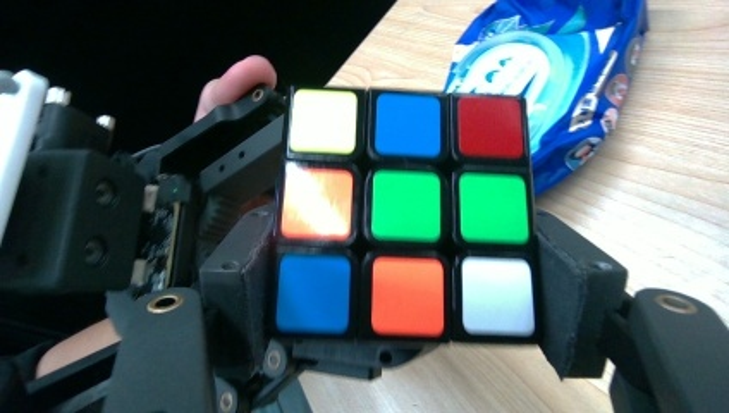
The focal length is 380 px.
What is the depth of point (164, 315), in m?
0.061
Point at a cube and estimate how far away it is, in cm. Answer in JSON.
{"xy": [404, 207], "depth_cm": 8.3}
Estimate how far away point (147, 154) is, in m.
0.151
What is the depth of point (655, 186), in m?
0.193
